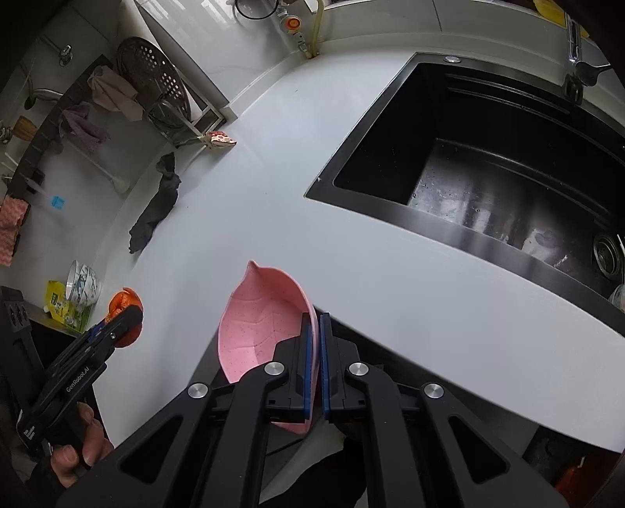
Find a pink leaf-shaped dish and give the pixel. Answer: x=258, y=328
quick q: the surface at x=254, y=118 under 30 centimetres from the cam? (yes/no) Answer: No
